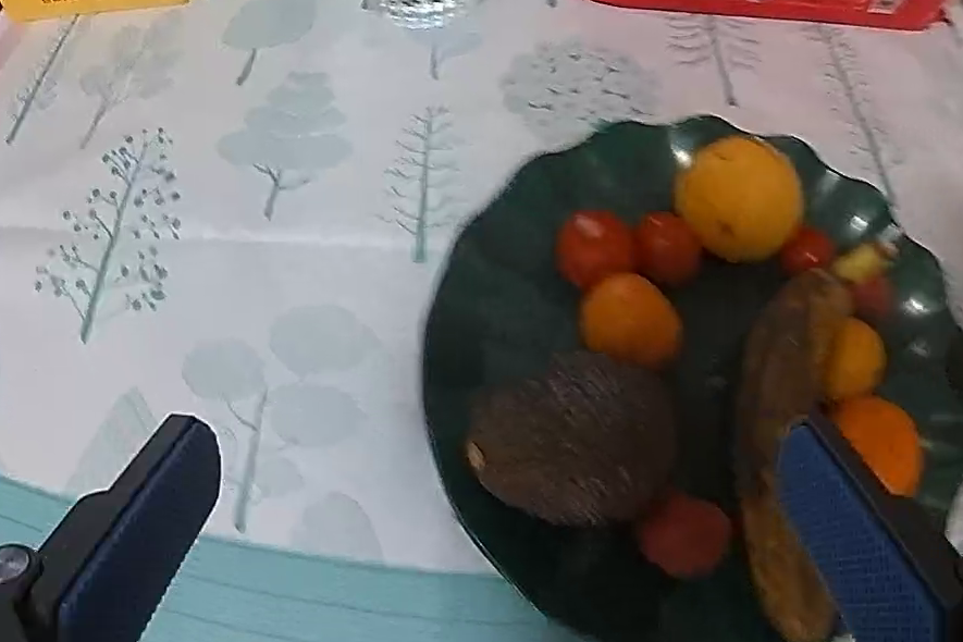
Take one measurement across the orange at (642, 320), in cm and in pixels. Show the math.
True span ≈ 3.9 cm
Edge pixels: (581, 305), (682, 330)
Apparent span = √((682 - 581)² + (330 - 305)²) = 104 px
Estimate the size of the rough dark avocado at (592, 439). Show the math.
True span ≈ 6.8 cm
Edge pixels: (467, 439), (675, 439)
Apparent span = 675 - 467 = 208 px
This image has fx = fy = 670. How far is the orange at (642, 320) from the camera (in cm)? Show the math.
Depth = focal length × true span / apparent span = 670 × 3.9 / 104 = 25.1 cm
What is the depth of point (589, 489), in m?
0.196
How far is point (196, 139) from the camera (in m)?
0.339
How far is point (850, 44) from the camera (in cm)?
38.5
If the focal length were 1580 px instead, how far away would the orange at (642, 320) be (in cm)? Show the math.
Depth = focal length × true span / apparent span = 1580 × 3.9 / 104 = 59.2 cm
